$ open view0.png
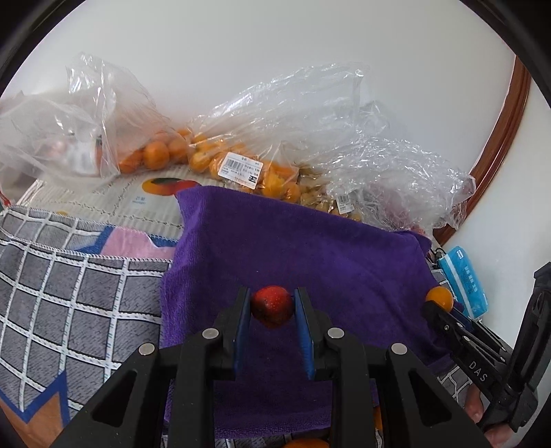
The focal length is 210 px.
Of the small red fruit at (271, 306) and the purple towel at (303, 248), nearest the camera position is the small red fruit.
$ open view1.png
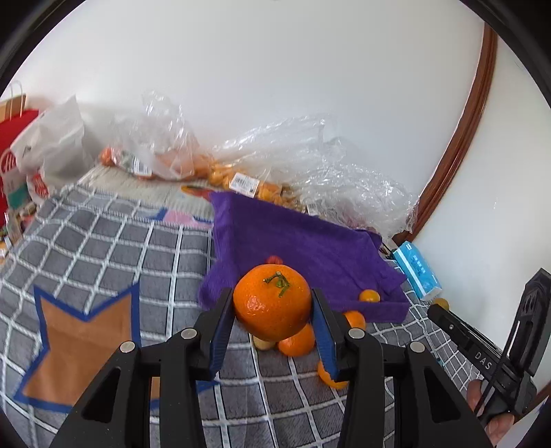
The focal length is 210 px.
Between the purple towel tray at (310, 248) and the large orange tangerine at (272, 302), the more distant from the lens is the purple towel tray.
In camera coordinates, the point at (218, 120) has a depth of 0.416 m.
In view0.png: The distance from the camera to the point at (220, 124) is 0.250 m.
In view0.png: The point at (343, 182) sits 0.282 m from the camera.
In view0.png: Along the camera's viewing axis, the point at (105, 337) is 0.102 m out.
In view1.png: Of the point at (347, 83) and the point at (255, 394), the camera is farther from the point at (347, 83).
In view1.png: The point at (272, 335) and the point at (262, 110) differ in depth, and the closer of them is the point at (272, 335).
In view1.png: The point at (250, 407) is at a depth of 0.137 m.
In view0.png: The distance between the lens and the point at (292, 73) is 0.207 m.
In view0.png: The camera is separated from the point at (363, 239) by 0.272 m.
